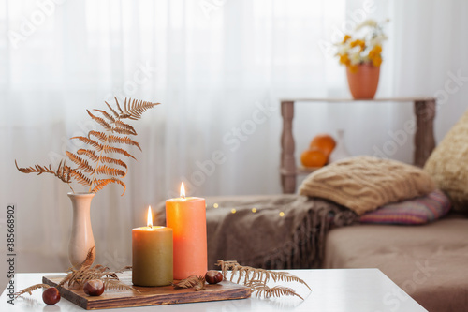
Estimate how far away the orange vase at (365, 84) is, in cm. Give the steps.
Edges: (363, 63), (363, 99)
Actual size ~ 13.4 cm
Apparent size = 99 - 63 = 36 px
Focal length ~ 1190 px
Distance = focal length * actual size / apparent size = 1190 * 13.4 / 36 = 442.9 cm
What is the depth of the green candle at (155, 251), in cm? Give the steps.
Edges: (149, 205), (149, 286)
Actual size ~ 14.3 cm
Apparent size = 286 - 205 = 81 px
Distance = focal length * actual size / apparent size = 1190 * 14.3 / 81 = 210.1 cm
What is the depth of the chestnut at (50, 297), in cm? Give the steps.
Edges: (42, 296), (60, 296)
Actual size ~ 3.2 cm
Apparent size = 60 - 42 = 18 px
Distance = focal length * actual size / apparent size = 1190 * 3.2 / 18 = 211.6 cm
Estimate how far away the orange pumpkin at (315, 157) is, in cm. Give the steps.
Edges: (300, 158), (328, 158)
Actual size ~ 10.8 cm
Apparent size = 328 - 300 = 28 px
Distance = focal length * actual size / apparent size = 1190 * 10.8 / 28 = 459.0 cm
